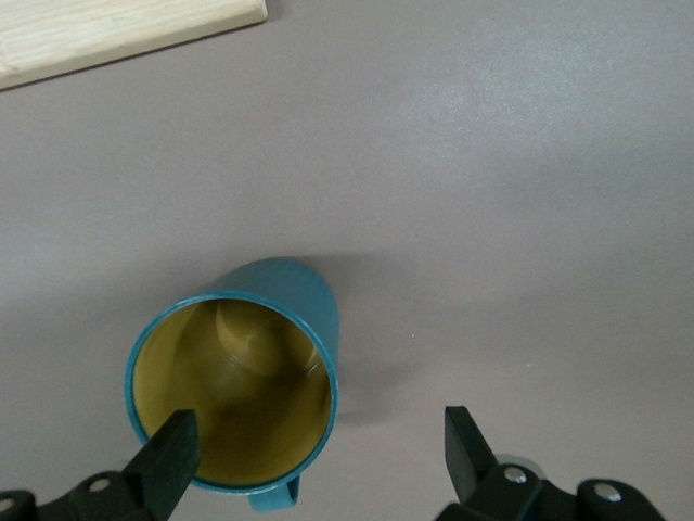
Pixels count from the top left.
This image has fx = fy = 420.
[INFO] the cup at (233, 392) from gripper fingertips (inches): 3.2
